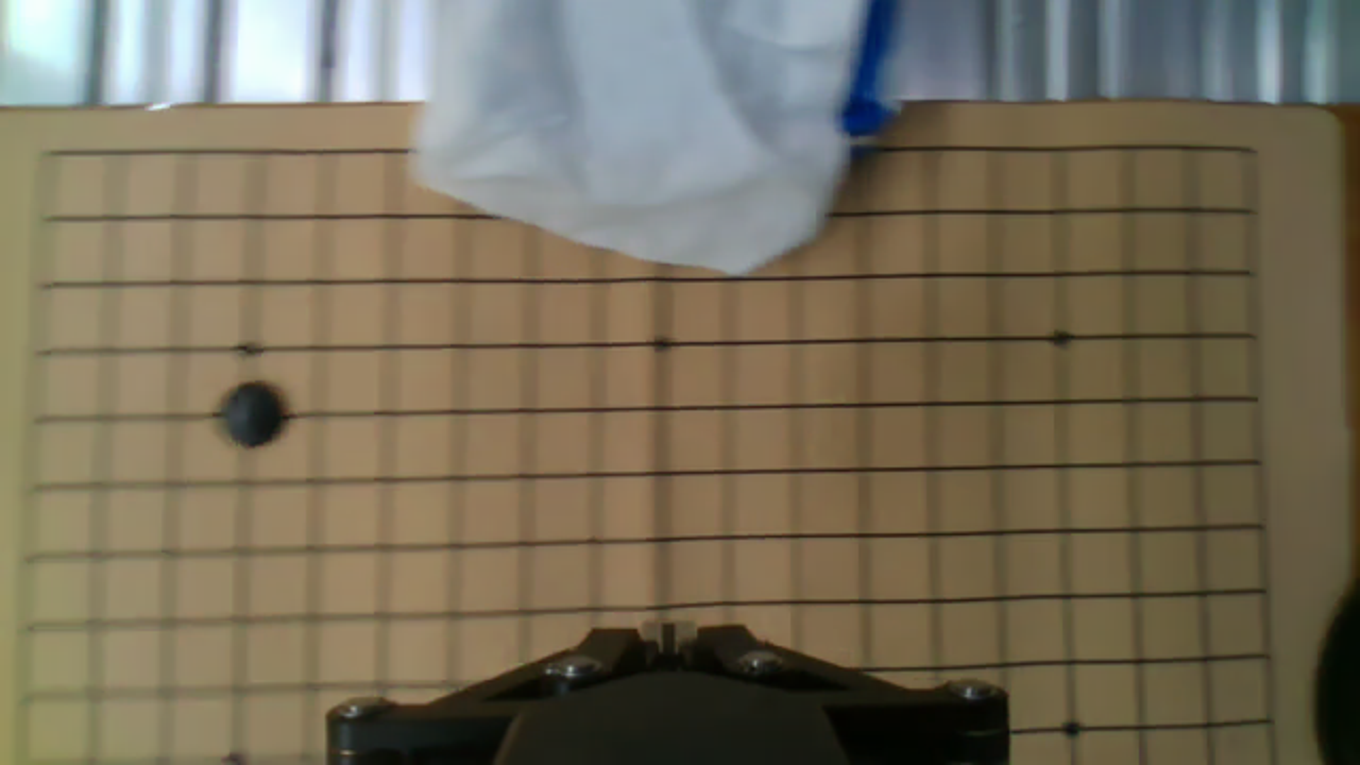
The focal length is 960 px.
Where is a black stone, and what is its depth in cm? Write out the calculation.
Pixel: (251, 413)
Edges: (231, 436), (276, 391)
Size in pixels = sqrt((276 - 231)^2 + (436 - 391)^2) = 64 px
Physical size: about 2.1 cm
Depth = focal length * physical size / size in pixels = 960 * 2.1 / 64 = 31.5 cm
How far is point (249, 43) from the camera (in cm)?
34.3
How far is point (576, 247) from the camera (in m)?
0.338
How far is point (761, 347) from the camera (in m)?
0.339
